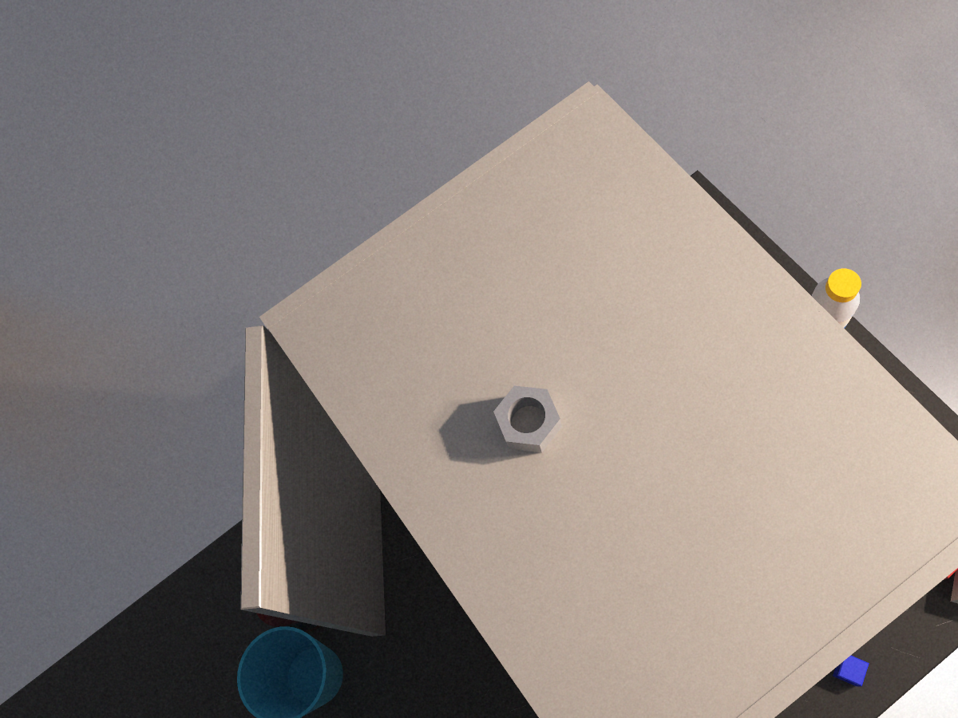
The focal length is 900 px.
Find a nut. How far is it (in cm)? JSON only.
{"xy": [522, 400], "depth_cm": 60.4}
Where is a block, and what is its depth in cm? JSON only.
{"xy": [852, 671], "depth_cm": 82.9}
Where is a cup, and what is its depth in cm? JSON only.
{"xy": [287, 674], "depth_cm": 91.7}
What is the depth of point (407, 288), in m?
0.660
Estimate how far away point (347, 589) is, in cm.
80.3
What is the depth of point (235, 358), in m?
1.819
